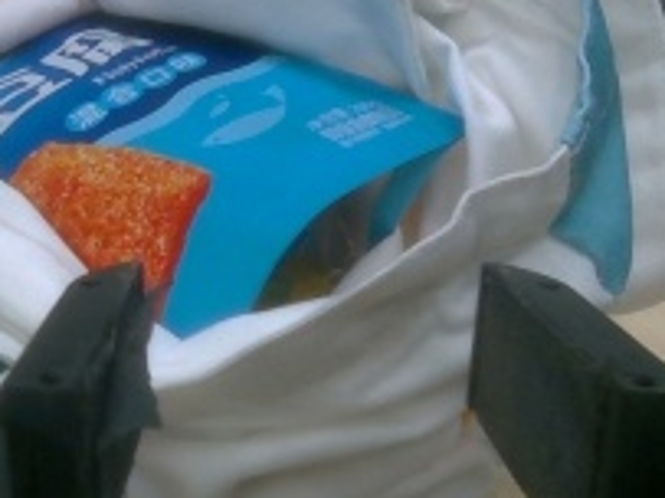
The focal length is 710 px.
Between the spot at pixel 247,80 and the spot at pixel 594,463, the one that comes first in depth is the spot at pixel 594,463.
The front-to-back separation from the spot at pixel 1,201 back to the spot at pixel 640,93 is 4.2 centimeters.
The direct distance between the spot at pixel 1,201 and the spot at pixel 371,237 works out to 11.0 centimeters.
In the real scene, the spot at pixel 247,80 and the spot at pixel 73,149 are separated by 6.5 centimeters, point to point.
